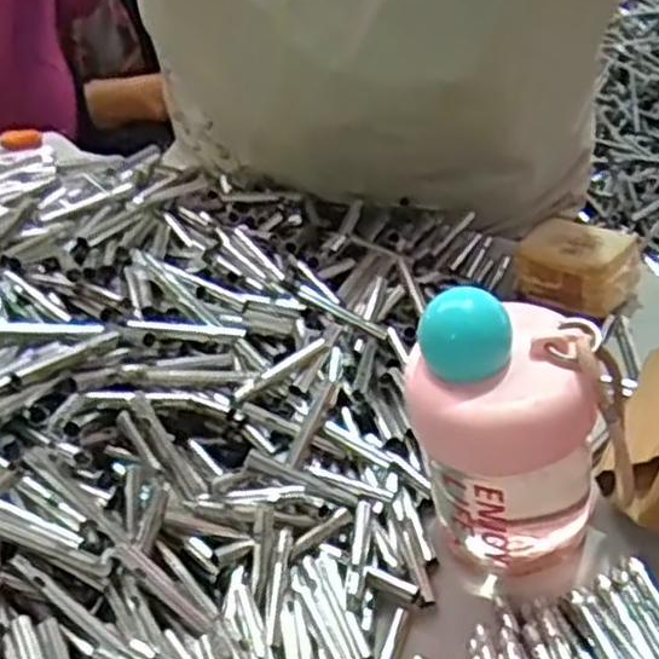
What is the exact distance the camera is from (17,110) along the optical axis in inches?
51.56

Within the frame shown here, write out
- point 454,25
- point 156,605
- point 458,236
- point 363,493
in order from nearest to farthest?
point 156,605 < point 363,493 < point 454,25 < point 458,236

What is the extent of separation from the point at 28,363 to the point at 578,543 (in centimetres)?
32.0

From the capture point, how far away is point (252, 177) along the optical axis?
77.0 centimetres

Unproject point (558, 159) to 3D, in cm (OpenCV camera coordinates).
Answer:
(19.3, -14.2, 72.4)

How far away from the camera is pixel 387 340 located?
58.5 centimetres

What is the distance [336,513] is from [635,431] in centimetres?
17.7

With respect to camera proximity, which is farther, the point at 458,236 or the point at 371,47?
the point at 458,236

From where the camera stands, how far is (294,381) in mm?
556

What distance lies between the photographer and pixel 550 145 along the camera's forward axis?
694 mm

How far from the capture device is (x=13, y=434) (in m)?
0.47

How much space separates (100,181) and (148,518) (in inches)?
16.59

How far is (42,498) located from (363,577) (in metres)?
0.16

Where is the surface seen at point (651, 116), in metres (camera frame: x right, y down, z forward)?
(0.391, -0.258, 1.032)

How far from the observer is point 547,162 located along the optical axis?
714 mm

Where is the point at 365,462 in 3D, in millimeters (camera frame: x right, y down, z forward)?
(22, 80, 511)

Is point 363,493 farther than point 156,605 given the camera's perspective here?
Yes

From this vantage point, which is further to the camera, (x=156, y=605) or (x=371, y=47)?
(x=371, y=47)

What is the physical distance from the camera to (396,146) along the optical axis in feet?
2.13

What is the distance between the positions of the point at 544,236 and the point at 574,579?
0.28 m

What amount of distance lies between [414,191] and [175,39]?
0.20 meters

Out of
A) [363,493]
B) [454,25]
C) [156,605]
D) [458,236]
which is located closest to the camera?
[156,605]

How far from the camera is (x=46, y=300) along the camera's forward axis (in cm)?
56.0
